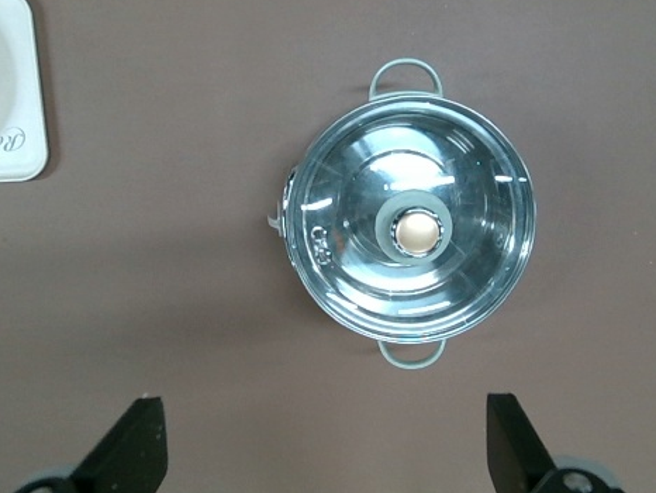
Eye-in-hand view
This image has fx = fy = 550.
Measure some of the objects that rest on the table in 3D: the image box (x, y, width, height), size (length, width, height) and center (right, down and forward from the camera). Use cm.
1. glass lidded pot: [269, 59, 267, 310]; [27.8, 25.3, 18.6]; [9.0, -1.1, 56.1] cm

